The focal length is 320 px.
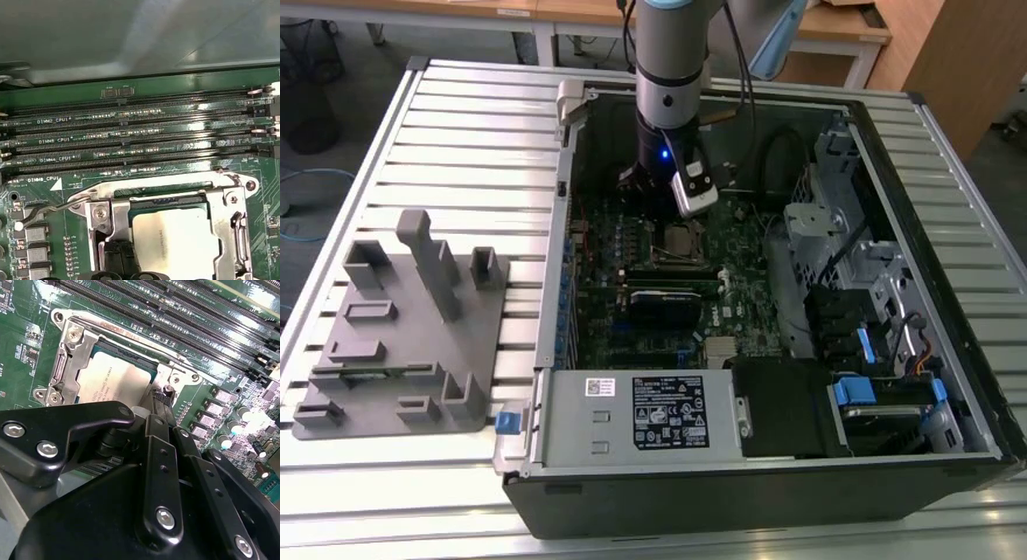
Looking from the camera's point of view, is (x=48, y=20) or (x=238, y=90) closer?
(x=48, y=20)

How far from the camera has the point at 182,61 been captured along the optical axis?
0.487 feet

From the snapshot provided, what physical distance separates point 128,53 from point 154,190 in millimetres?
76

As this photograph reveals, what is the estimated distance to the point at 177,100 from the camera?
0.171m

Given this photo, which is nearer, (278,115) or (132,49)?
(132,49)

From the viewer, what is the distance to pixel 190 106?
17.2 cm

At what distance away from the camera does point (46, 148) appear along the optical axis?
0.160 meters

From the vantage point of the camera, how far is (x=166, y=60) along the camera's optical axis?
143 millimetres

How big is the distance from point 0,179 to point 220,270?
12.0 cm

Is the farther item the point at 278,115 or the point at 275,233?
the point at 275,233

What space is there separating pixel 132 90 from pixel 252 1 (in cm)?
9.2

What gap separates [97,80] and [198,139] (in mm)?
61

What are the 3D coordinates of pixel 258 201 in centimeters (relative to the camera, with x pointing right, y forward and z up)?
(6.3, 18.2, -3.3)

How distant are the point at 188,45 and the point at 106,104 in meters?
0.059

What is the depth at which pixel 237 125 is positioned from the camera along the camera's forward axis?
0.575 feet

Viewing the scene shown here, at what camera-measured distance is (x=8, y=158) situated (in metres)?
0.151

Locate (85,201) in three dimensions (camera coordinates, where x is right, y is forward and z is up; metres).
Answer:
(-0.028, 0.163, -0.032)

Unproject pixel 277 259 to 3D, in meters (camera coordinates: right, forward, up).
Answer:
(0.073, 0.185, -0.064)

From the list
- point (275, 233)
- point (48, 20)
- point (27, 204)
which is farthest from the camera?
point (275, 233)

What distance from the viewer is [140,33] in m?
0.102

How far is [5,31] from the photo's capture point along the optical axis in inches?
3.45

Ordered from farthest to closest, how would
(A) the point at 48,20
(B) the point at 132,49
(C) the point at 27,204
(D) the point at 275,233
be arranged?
(D) the point at 275,233 > (C) the point at 27,204 > (B) the point at 132,49 > (A) the point at 48,20

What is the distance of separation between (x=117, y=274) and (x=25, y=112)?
8.9 cm
